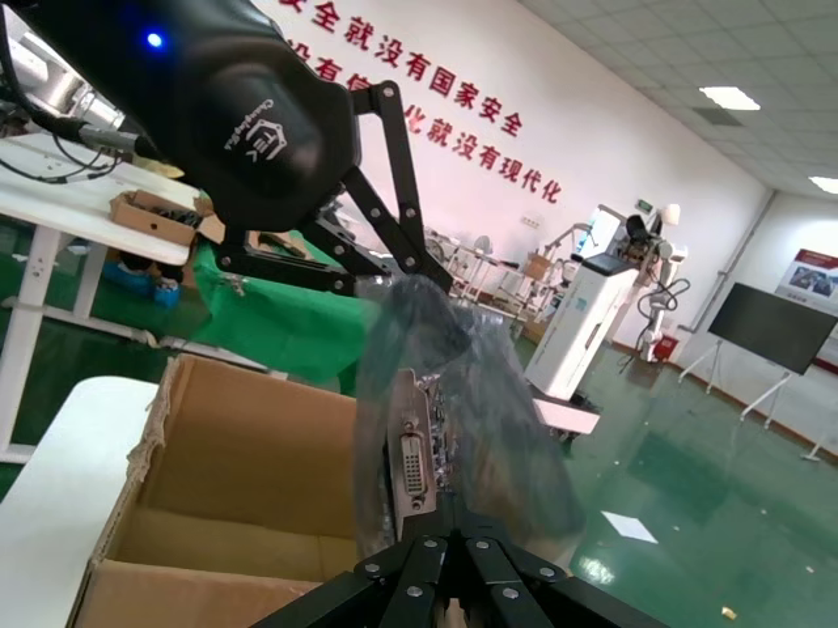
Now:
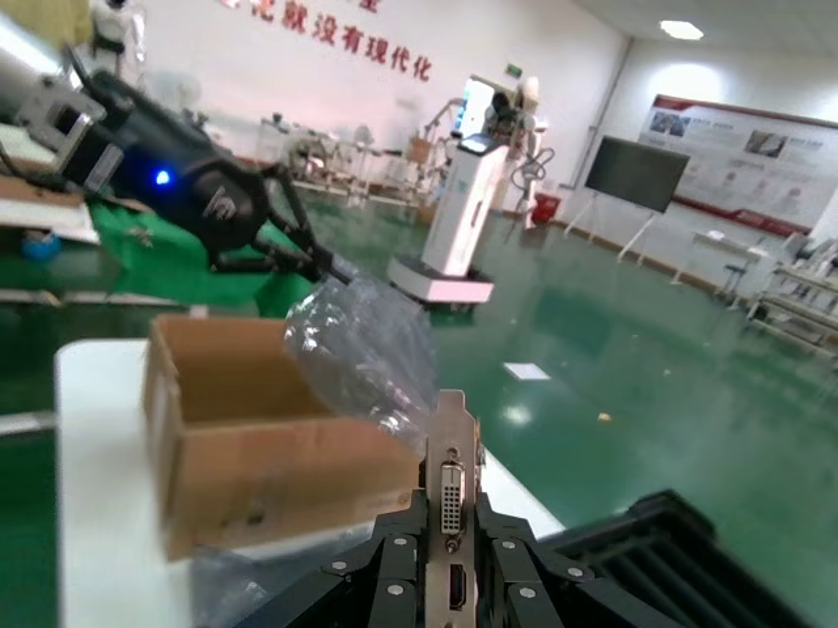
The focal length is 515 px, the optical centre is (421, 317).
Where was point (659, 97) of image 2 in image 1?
[803, 252]
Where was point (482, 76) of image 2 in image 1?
[610, 207]
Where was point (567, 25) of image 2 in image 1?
[706, 170]
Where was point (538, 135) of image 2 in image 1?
[674, 263]
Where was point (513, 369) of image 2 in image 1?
[613, 521]
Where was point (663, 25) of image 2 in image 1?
[814, 180]
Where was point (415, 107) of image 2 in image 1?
[539, 227]
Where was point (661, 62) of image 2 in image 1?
[809, 217]
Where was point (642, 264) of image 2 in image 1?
[769, 429]
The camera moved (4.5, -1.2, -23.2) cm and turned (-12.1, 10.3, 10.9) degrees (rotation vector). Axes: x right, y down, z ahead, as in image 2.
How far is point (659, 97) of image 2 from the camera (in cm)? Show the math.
Same point in image 1: (803, 252)
Lens distortion: small
Corrected for the turn = (803, 252) rotated by (12.1, -10.3, -10.9) degrees = (666, 89)
Disparity in y = 89 − 97 = -8 px, too small to triangulate
Depth ≈ 773.2 cm
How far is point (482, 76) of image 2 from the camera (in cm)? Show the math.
Same point in image 1: (610, 207)
Lens distortion: small
Corrected for the turn = (610, 207) rotated by (12.1, -10.3, -10.9) degrees = (486, 67)
Disparity in y = 67 − 76 = -9 px, too small to triangulate
Depth ≈ 738.8 cm
